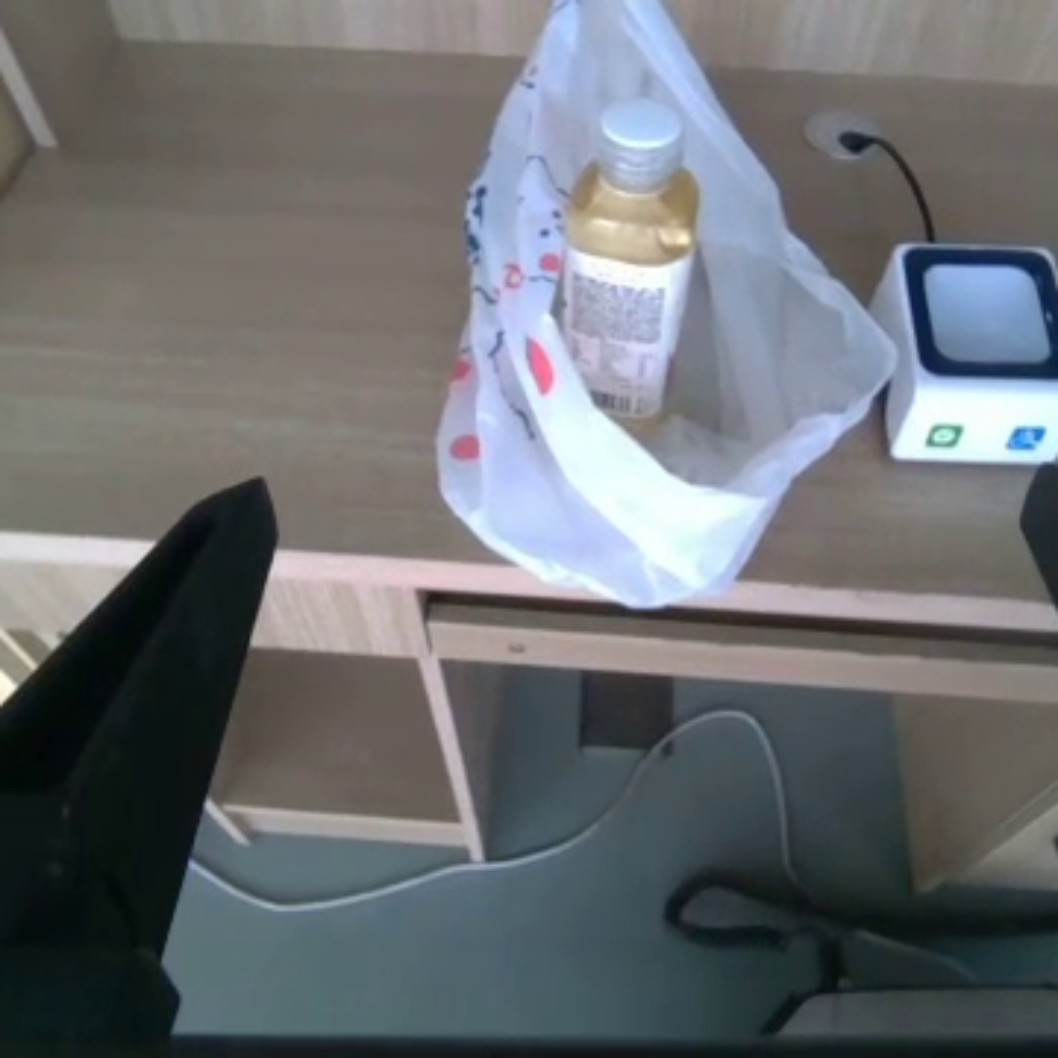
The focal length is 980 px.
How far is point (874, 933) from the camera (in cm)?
101.9
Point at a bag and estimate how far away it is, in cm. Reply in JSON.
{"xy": [630, 524], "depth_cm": 42.9}
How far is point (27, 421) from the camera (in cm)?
52.7
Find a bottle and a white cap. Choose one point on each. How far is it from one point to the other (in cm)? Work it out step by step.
Bottle: at (636, 189), depth ≈ 41.3 cm
White cap: at (645, 133), depth ≈ 40.0 cm
Difference across the image ≈ 1.8 cm
Depth difference = 41.3 − 40.0 = 1.3 cm
Distance = √(difference across the image² + depth difference²) = √(1.8² + 1.3²) = 2.2 cm
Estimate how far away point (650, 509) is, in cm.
42.0
